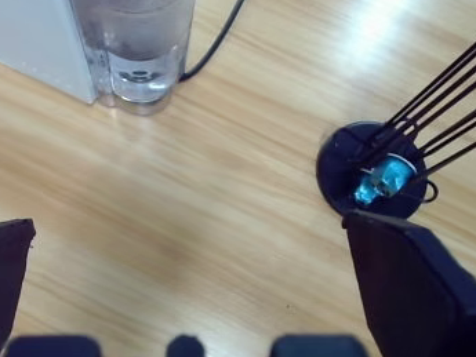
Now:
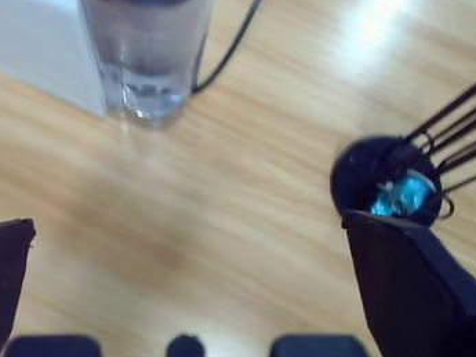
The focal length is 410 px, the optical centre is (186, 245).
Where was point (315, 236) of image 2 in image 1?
[301, 220]
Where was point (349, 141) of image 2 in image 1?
[335, 128]
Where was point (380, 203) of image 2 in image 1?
[363, 186]
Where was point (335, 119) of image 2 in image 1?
[321, 106]
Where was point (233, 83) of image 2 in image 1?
[221, 71]
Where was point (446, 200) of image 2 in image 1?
[430, 185]
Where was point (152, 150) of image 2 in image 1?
[141, 136]
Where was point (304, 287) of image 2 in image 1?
[289, 271]
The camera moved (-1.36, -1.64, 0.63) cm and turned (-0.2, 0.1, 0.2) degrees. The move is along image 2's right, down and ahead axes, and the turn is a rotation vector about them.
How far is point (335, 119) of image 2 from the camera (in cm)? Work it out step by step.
Same point in image 1: (321, 106)
Lens distortion: small
Without the rotation = (321, 106) rotated by (0.2, -0.1, -0.2) degrees = (320, 104)
Parallax in x = 320 - 335 = -15 px
Pixels from centre = 320 - 186 = 134 px
Depth = (focal length * move right - pixels from centre * move ahead) / parallax = (410 * (-1.36) - 134 * 0.63) / (-15) = (-557.6 - 84.42) / (-15) = -642.02 / (-15) = 42.8 cm
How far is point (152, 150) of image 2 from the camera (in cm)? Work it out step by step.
Same point in image 1: (141, 136)
Lens distortion: small
Without the rotation = (141, 136) rotated by (0.2, -0.1, -0.2) degrees = (140, 135)
Parallax in y = 135 - 150 = -15 px
Pixels from centre = 135 - 245 = -110 px
Depth = (focal length * move down - pixels from centre * move ahead) / parallax = (410 * (-1.64) - (-110) * 0.63) / (-15) = (-672.4 - (-69.3)) / (-15) = -603.1 / (-15) = 40.2 cm
